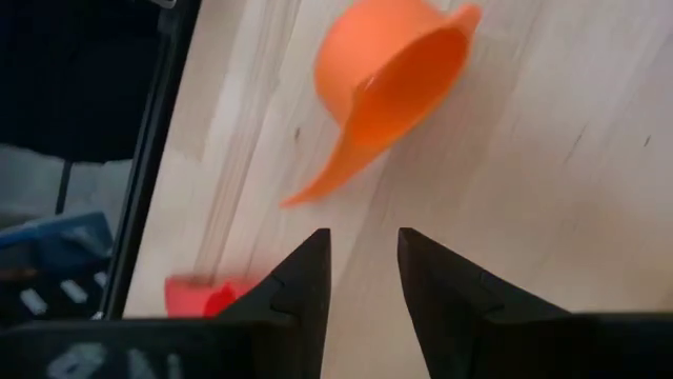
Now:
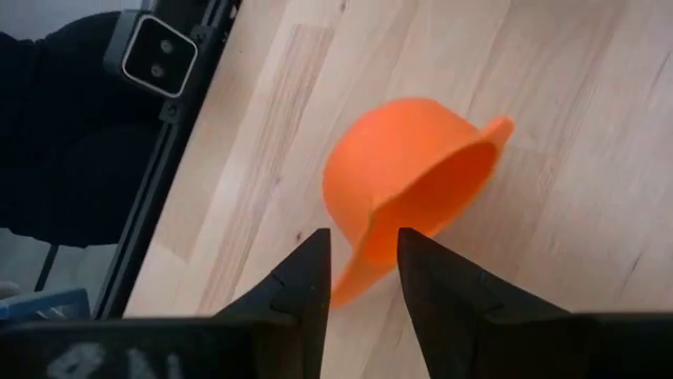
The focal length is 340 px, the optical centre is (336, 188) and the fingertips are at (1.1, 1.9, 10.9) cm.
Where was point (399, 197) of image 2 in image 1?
[377, 83]
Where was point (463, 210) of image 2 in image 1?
[438, 101]
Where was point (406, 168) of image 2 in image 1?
[381, 56]
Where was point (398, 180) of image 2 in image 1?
[374, 66]
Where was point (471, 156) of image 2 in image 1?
[439, 43]
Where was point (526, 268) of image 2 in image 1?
[490, 151]
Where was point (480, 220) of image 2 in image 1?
[452, 112]
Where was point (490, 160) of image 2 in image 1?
[460, 49]
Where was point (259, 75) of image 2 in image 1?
out of view
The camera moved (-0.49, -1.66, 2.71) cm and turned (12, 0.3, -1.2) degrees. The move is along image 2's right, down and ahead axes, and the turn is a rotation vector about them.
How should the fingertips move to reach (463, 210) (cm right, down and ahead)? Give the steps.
In image 1: (438, 101)
Lens distortion: small
With the camera's turn undone = (438, 101) rotated by (-12, -0.3, 1.2) degrees = (434, 176)
Parallax in y = 176 - 210 = -34 px
Pixels from centre = 176 - 188 = -12 px
Depth = (focal length × move down - pixels from centre × move ahead) / parallax = (340 × (-1.66) - (-12) × 2.71) / (-34) = (-564.4 - (-32.52)) / (-34) = -531.88 / (-34) = 15.6 cm
Right of the camera = (x - centre x) × depth / focal length = (463 - 336) × 15.6 / 340 = 5.8 cm
Down from the camera = (y - centre y) × depth / focal length = (210 - 188) × 15.6 / 340 = 1.0 cm
Offset = (right, down, depth) - fingertips = (5.8, 1.0, 15.6) - (1.1, 1.9, 10.9) = (4.7, -0.9, 4.7) cm
Is that point where the fingertips would close? no
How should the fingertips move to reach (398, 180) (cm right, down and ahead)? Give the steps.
In image 1: (374, 66)
Lens distortion: small
With the camera's turn undone = (374, 66) rotated by (-12, -0.3, 1.2) degrees = (372, 143)
Parallax in y = 143 - 180 = -37 px
Pixels from centre = 143 - 188 = -45 px
Depth = (focal length × move down - pixels from centre × move ahead) / parallax = (340 × (-1.66) - (-45) × 2.71) / (-37) = (-564.4 - (-121.95)) / (-37) = -442.45 / (-37) = 12.0 cm
Right of the camera = (x - centre x) × depth / focal length = (398 - 336) × 12.0 / 340 = 2.2 cm
Down from the camera = (y - centre y) × depth / focal length = (180 - 188) × 12.0 / 340 = -0.3 cm
Offset = (right, down, depth) - fingertips = (2.2, -0.3, 12.0) - (1.1, 1.9, 10.9) = (1.1, -2.2, 1.1) cm
Is that point where the fingertips would close? no
